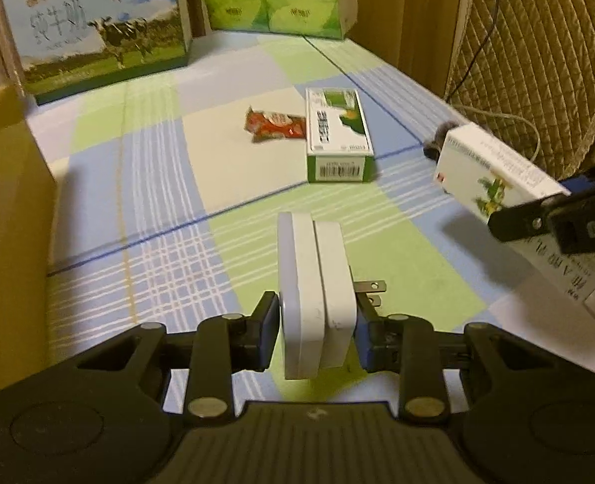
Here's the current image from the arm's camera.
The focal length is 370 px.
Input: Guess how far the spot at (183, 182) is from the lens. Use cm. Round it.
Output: The spot at (183, 182) sits about 33 cm away.
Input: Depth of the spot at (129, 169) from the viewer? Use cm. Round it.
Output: About 35 cm.
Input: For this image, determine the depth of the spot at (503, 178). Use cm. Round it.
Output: That's 18 cm.
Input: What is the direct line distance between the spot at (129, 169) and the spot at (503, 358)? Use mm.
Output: Looks like 366 mm.
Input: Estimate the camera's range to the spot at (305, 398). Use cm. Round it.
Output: The spot at (305, 398) sits about 21 cm away.
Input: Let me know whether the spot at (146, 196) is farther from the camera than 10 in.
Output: yes
